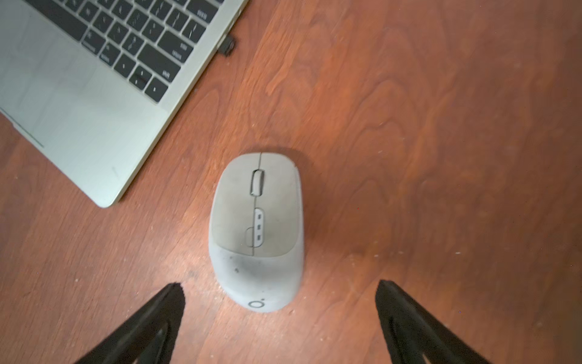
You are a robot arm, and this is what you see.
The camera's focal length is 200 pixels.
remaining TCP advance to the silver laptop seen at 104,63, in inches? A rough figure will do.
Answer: 6 in
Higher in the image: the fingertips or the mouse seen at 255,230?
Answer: the mouse seen at 255,230
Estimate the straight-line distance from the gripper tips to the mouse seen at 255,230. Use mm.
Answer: 41 mm
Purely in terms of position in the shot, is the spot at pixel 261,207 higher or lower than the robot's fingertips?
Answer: higher
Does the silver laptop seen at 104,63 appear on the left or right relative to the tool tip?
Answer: left
